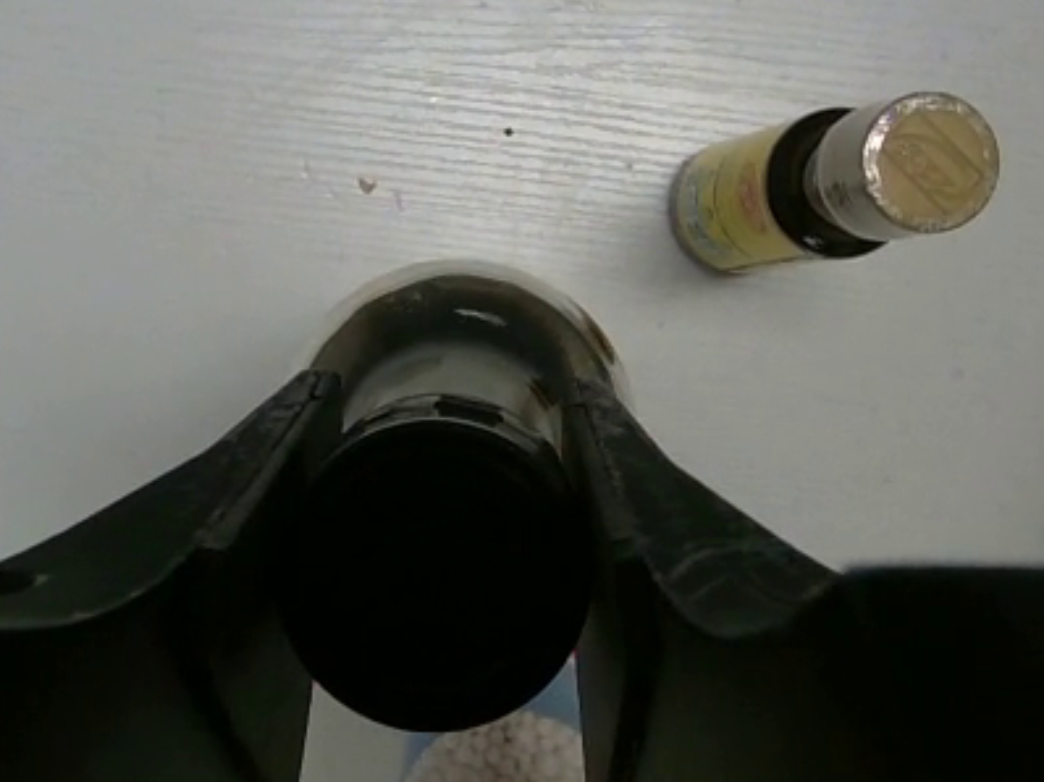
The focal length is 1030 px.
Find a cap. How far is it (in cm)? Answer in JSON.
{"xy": [908, 166], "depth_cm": 19.8}
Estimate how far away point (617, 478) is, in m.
0.102
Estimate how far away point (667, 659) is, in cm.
6.5
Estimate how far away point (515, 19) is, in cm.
34.7
